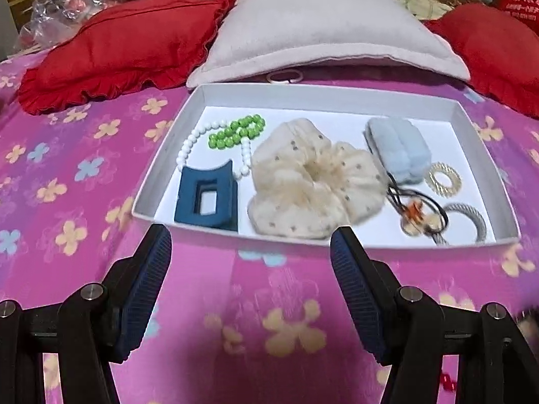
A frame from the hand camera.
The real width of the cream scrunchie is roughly 12.0 cm.
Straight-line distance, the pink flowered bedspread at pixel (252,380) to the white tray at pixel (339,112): 31.4 cm.
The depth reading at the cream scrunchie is 25.7 cm.
